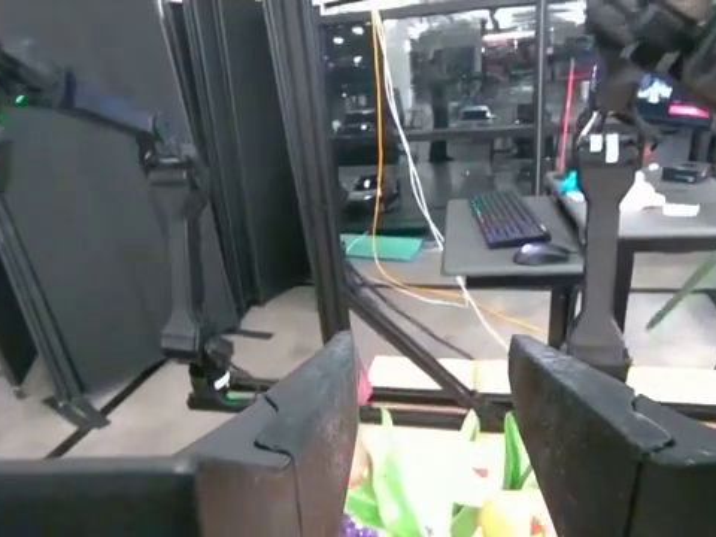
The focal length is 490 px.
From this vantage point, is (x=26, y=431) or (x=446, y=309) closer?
(x=26, y=431)

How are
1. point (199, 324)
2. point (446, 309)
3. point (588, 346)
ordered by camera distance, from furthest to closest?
point (446, 309) > point (199, 324) > point (588, 346)

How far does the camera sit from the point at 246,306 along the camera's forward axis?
9.761 feet

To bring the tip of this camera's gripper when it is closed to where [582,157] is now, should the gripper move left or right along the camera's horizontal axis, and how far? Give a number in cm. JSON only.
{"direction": "right", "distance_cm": 24.9}

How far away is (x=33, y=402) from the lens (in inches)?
93.11

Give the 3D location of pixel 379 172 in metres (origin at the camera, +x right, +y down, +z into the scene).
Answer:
(0.157, -0.670, 3.360)

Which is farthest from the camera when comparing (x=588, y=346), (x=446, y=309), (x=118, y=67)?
(x=446, y=309)

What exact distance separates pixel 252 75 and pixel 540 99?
1.871 meters

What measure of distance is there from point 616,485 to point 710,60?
25.0 cm

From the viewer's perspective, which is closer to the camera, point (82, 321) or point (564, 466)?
point (564, 466)

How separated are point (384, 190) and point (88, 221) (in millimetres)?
1993

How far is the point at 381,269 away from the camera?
133.58 inches

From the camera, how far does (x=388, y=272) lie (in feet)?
10.959

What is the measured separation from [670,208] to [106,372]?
236.5cm

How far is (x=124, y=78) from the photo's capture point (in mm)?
2096

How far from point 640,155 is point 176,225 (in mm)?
625

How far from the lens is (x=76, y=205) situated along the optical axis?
2069mm

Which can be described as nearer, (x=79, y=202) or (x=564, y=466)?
(x=564, y=466)

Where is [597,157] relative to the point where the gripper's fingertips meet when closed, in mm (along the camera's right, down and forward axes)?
(264, -150, 440)

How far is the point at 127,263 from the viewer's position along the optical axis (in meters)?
2.265

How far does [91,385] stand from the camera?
2.299 m

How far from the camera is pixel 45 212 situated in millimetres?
1996

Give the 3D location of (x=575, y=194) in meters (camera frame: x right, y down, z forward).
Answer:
(0.583, -0.198, 1.248)

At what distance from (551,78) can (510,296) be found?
5.048 ft

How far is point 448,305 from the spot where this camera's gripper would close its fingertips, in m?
2.797

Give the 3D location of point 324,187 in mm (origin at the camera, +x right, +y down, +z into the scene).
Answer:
(-41, -103, 614)

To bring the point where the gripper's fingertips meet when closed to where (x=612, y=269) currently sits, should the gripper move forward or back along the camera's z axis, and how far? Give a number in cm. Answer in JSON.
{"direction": "forward", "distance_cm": 46.4}
